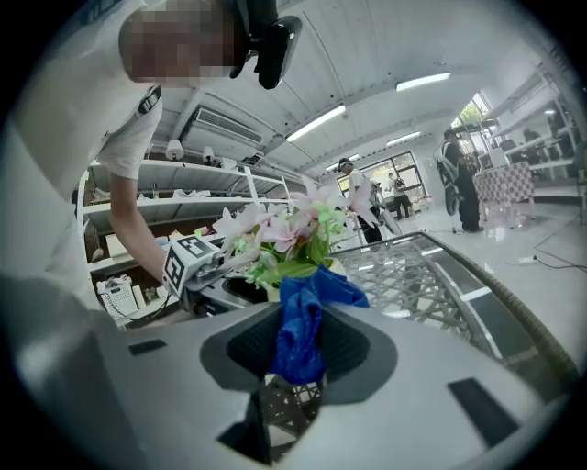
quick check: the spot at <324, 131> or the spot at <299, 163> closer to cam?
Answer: the spot at <324, 131>
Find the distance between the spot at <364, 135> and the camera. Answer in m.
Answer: ~3.37 m
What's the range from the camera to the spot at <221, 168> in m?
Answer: ~1.76 m
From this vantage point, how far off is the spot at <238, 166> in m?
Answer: ~2.64 m
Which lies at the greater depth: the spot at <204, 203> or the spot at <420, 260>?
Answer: the spot at <204, 203>
